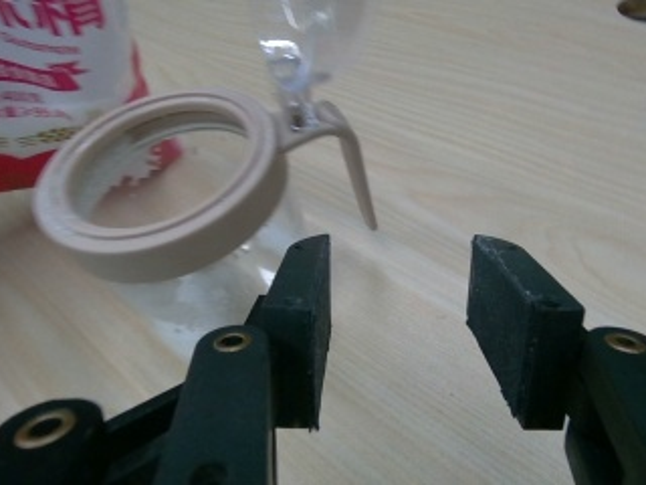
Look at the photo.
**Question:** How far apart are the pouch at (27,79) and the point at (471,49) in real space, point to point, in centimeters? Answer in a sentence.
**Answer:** The real-world distance between the pouch at (27,79) and the point at (471,49) is approximately 28.3cm.

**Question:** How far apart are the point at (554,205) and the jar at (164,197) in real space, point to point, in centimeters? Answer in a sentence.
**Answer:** The real-world distance between the point at (554,205) and the jar at (164,197) is approximately 22.6cm.

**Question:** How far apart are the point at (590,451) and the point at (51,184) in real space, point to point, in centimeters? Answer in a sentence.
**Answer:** The real-world distance between the point at (590,451) and the point at (51,184) is approximately 16.3cm.

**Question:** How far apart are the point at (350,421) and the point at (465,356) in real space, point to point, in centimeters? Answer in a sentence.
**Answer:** The real-world distance between the point at (350,421) and the point at (465,356) is approximately 5.5cm.

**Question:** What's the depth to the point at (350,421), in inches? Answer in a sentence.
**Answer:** The point at (350,421) is at a depth of 6.9in.

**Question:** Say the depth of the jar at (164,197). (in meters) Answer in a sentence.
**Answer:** The distance from the camera to the jar at (164,197) is 0.277m.

